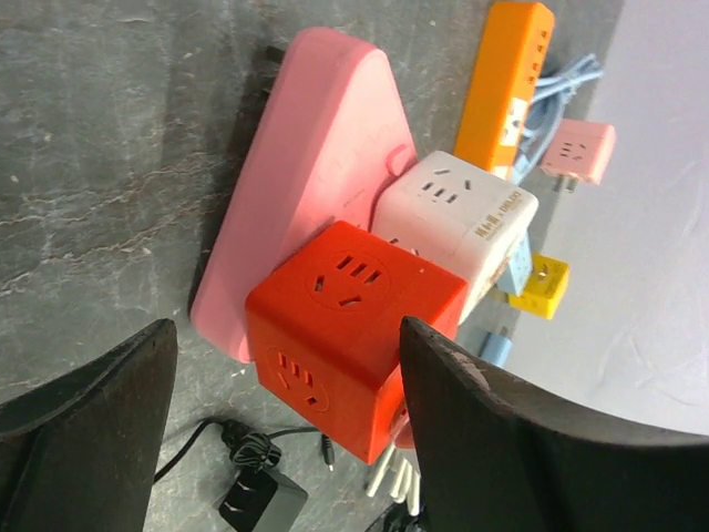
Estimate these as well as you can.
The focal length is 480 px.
If a vertical crop line were drawn between the red cube socket and the white charger, which side, left or right, should you keep to retain the red cube socket?
left
Would a robot that believes the red cube socket is further right than the white charger in this view be mistaken?
yes
